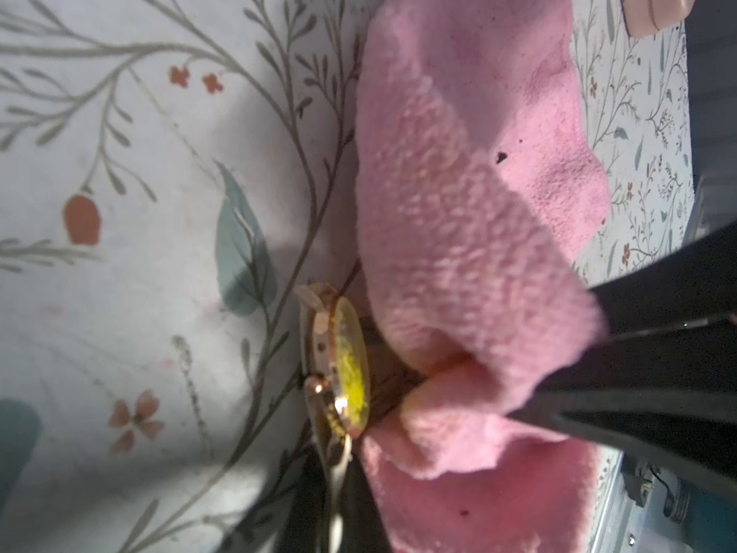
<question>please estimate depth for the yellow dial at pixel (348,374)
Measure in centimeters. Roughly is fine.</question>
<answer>9</answer>
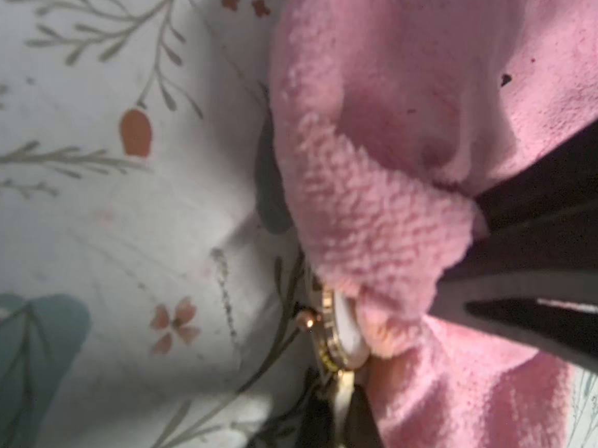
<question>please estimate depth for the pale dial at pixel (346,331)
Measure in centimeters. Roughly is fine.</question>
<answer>8</answer>
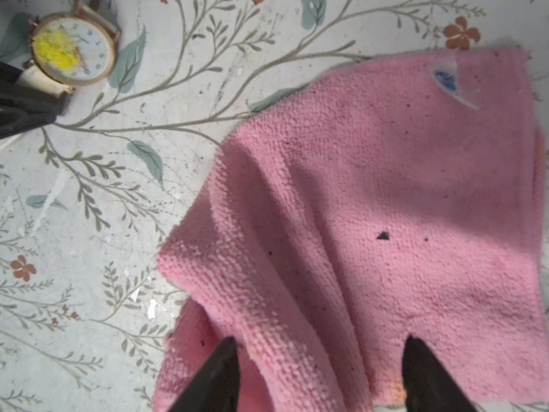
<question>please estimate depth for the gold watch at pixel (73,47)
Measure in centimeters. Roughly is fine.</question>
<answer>16</answer>
